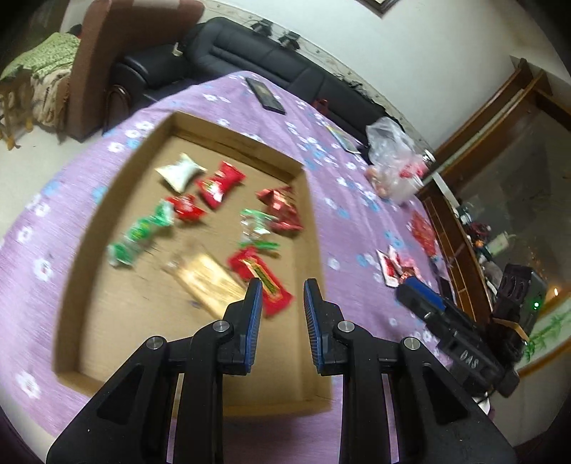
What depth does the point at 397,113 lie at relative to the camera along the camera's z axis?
1.499 m

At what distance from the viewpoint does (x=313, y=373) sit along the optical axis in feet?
0.554

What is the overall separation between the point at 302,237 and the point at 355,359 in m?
0.205

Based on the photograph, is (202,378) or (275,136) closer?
(202,378)

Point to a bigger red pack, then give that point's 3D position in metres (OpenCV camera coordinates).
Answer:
(220, 184), at (-0.069, -0.054, 0.230)

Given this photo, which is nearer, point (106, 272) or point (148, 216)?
point (106, 272)

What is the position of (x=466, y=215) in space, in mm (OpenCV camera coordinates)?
(1228, -119, 1094)

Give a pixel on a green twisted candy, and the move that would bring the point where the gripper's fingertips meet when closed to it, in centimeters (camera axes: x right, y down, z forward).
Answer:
(139, 234), offset (-11.4, -3.4, 1.9)

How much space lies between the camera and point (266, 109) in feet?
1.546

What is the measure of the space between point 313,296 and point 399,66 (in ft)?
6.453

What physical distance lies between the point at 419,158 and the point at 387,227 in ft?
0.880

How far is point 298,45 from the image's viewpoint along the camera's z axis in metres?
1.162

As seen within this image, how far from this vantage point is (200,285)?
0.543 ft

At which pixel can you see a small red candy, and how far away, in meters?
(187, 209), 0.188 meters

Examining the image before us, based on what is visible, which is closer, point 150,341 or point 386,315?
point 150,341

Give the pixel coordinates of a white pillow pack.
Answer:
(180, 171)

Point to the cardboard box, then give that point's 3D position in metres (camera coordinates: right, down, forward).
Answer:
(311, 221), at (0.034, -0.014, 0.263)

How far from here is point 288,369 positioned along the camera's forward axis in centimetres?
17.7

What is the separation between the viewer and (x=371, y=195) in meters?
0.496

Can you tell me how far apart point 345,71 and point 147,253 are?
5.972 ft

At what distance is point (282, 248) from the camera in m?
0.254

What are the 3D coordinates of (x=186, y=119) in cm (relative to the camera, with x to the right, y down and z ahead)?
(-12.5, -14.8, 23.9)

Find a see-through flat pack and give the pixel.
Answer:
[207, 278]
